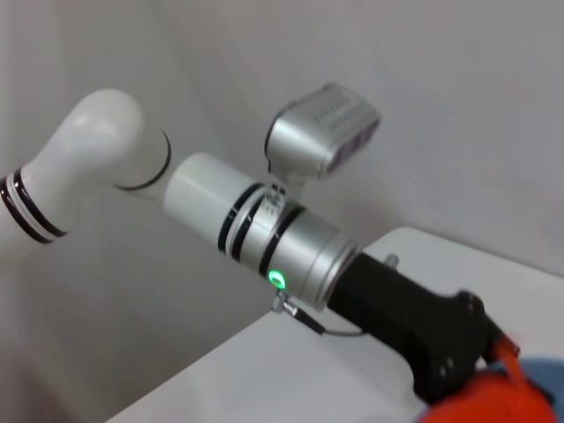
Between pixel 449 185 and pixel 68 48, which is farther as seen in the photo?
pixel 68 48

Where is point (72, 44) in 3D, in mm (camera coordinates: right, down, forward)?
(-431, -337, 1080)

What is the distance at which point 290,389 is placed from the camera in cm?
65.3

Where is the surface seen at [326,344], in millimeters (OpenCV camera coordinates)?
(50, 172, 701)

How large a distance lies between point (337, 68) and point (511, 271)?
35.2cm

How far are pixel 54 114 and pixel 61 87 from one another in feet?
0.186

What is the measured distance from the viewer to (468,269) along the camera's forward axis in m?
0.710

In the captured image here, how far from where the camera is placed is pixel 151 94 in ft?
3.797

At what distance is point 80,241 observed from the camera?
1320mm

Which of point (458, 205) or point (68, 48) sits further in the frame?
point (68, 48)

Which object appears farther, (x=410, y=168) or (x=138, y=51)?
(x=138, y=51)

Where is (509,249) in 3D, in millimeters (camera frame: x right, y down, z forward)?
(278, 47, 675)

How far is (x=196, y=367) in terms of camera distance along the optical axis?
2.598 feet

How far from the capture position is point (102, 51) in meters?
1.097

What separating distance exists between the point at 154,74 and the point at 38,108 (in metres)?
0.245

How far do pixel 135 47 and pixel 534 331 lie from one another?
0.919 metres

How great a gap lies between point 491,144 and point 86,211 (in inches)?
39.11

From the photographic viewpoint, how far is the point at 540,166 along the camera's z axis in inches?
21.96

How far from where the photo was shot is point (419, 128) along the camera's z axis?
675 millimetres

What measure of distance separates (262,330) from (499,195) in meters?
0.388

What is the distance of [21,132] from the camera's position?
111.6 centimetres
